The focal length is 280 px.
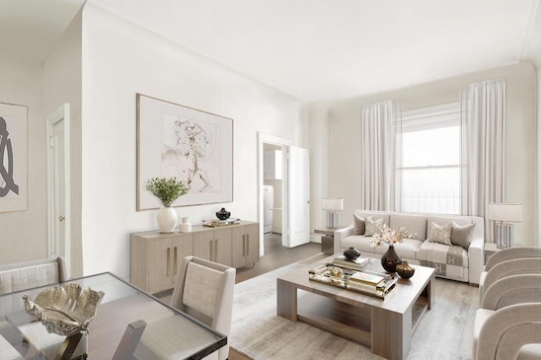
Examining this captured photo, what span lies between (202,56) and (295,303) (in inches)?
134

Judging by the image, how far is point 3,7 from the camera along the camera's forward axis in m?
2.98

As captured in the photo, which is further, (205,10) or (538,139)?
(538,139)

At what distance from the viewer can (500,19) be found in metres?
2.91

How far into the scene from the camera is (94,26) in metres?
3.07

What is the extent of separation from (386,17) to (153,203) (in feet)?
11.0

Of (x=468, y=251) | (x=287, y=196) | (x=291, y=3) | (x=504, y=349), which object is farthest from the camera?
(x=287, y=196)

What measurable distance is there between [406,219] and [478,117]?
193cm

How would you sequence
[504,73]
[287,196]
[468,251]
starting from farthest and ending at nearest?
[287,196] → [504,73] → [468,251]

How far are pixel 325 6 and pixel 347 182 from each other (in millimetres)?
3547

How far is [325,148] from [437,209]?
2.50 meters

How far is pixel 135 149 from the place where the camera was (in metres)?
3.40

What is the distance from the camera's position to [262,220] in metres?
4.95

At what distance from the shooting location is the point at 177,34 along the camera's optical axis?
3467 millimetres

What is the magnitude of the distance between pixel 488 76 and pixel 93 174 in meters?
5.53

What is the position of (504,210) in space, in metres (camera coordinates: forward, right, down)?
(3.28, 2.92, 0.38)

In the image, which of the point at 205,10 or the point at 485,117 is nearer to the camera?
the point at 205,10

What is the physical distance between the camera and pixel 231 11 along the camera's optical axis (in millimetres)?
2986

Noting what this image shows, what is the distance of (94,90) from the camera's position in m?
3.07

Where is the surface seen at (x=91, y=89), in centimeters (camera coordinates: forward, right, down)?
(305, -183, -93)

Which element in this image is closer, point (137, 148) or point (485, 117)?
point (137, 148)

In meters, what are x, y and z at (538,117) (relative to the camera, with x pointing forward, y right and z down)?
(3.68, 3.71, -0.86)

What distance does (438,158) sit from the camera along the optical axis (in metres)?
4.63
